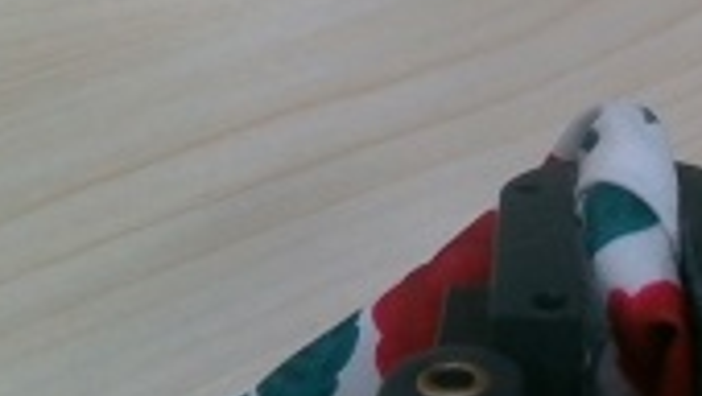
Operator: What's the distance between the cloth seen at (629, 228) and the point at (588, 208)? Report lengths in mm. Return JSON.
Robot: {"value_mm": 6}
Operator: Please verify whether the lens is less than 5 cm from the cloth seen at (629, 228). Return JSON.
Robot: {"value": false}
